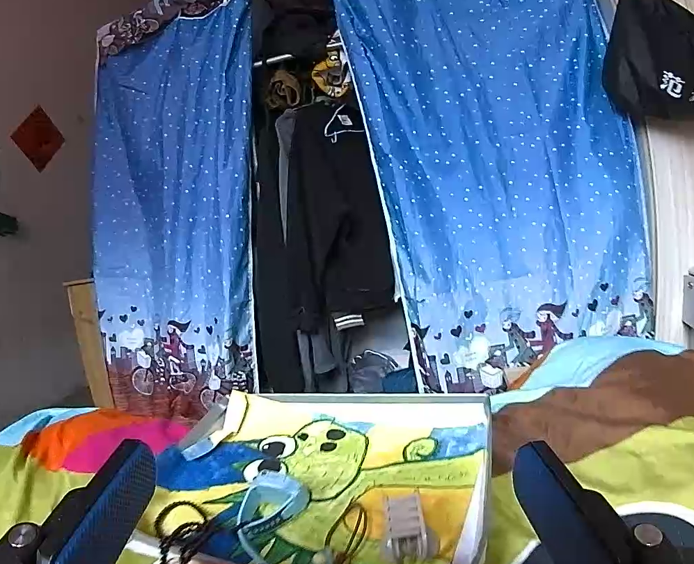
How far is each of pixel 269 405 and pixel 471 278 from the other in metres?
0.64

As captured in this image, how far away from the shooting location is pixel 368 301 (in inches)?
46.56

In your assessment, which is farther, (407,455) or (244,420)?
(244,420)

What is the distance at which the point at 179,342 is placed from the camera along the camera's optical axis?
1214 mm

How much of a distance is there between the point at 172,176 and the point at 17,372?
163.2 cm

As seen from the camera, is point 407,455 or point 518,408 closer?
point 407,455

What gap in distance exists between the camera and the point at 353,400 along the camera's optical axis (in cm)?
49.5

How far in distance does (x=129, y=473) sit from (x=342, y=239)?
103.7cm

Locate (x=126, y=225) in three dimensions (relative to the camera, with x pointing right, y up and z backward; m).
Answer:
(-0.702, 0.194, -1.236)

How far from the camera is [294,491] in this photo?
356mm

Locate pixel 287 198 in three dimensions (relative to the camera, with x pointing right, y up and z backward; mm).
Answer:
(-152, 217, -1091)

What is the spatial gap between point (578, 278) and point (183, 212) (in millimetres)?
1046

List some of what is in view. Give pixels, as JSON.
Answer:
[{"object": "necklace", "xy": [179, 542]}]

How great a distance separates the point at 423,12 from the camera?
0.93m

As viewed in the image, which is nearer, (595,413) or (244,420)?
(595,413)

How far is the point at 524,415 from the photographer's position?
1.539 feet

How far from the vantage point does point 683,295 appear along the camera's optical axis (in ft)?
2.88

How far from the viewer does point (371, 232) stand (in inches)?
44.81
